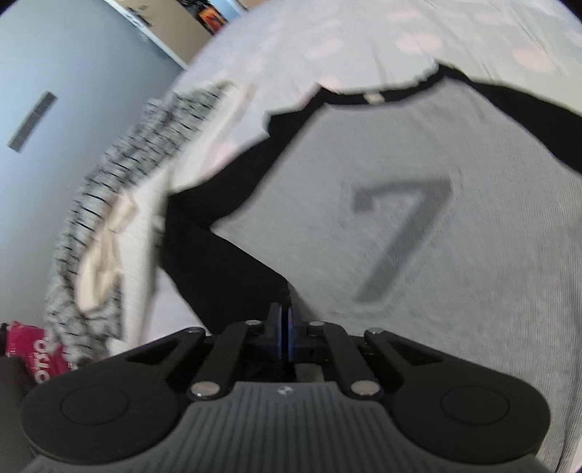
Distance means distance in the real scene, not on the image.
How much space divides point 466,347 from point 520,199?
0.388ft

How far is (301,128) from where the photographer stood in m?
0.305

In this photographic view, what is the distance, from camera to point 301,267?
0.751 ft

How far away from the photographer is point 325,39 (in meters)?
0.409

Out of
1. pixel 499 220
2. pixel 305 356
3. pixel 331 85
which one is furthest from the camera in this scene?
pixel 331 85

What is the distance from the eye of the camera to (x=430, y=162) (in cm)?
20.4

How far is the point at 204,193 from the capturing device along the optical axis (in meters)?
0.339

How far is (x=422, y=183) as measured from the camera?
200 millimetres

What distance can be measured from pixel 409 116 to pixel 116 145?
56.4cm

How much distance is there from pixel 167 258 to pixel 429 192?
0.981 ft

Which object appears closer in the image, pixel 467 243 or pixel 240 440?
pixel 240 440

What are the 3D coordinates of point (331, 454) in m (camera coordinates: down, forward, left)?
(0.037, 0.038, -0.008)

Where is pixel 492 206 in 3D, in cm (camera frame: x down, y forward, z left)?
(-3.0, 16.1, -15.3)

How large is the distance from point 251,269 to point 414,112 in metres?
0.227

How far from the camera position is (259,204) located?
0.292 meters

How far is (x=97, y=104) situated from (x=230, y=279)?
1.629m

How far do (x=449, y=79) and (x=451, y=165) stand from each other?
0.125 m

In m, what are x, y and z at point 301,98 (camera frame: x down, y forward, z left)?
(-0.207, 0.344, -0.019)

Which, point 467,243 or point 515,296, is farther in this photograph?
point 467,243

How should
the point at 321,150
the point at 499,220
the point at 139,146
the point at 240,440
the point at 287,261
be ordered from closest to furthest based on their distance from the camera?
the point at 240,440 < the point at 499,220 < the point at 287,261 < the point at 321,150 < the point at 139,146

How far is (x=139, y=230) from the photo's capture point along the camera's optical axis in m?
0.350

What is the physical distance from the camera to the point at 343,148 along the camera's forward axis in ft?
0.855

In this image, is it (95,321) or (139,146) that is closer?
(95,321)
